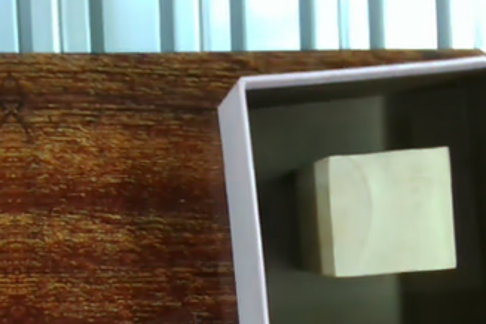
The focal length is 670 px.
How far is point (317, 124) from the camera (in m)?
0.385
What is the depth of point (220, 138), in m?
0.386
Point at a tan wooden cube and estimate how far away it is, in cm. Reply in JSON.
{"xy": [378, 211], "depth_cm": 32.7}
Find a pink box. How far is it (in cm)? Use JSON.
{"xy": [245, 247], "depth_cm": 34.3}
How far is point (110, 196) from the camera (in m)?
0.384
